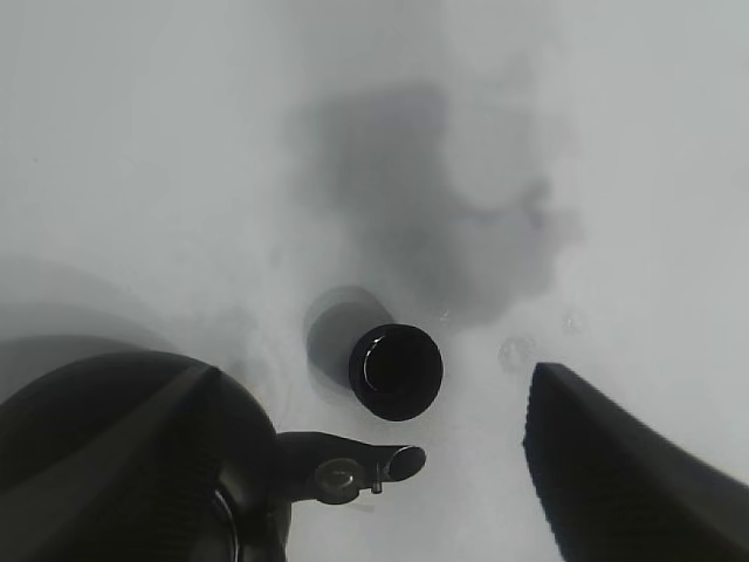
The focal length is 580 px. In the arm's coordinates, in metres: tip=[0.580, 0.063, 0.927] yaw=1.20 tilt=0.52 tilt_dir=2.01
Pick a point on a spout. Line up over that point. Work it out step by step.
Spout: at (325, 468)
Spot straight below the gripper: (222, 313)
Gap right in the image ≈ 0.037 m
Gap up in the image ≈ -0.064 m
Image right, in the arm's axes = (cos(yaw), sin(yaw)) = (cos(1.20), sin(1.20)) = (0.362, 0.932)
Image up, in the arm's axes = (-sin(yaw), cos(yaw)) = (-0.932, 0.362)
Move = gap right × image right + gap up × image up = 0.037 × (0.362, 0.932) + (-0.064) × (-0.932, 0.362) = (0.073, 0.011) m
Goal = tip + move = (0.580, 0.063) + (0.073, 0.011) = (0.653, 0.074) m
Distance to move = √(0.073² + 0.011²) = 0.074 m
Lined up already (within 0.02 m)? 0.074 ≥ 0.02, so no
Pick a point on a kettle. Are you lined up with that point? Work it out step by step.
Kettle: at (142, 456)
Spot straight below the gripper: (222, 313)
Gap right in the image ≈ -0.045 m
Gap up in the image ≈ 0.002 m
Image right, in the arm's axes = (cos(yaw), sin(yaw)) = (cos(1.20), sin(1.20)) = (0.362, 0.932)
Image up, in the arm's axes = (-sin(yaw), cos(yaw)) = (-0.932, 0.362)
Move = gap right × image right + gap up × image up = -0.045 × (0.362, 0.932) + 0.002 × (-0.932, 0.362) = (-0.018, -0.041) m
Goal = tip + move = (0.580, 0.063) + (-0.018, -0.041) = (0.562, 0.022) m
Distance to move = √((-0.018)² + (-0.041)²) = 0.045 m
Lined up (within 0.02 m)? 0.045 ≥ 0.02, so no
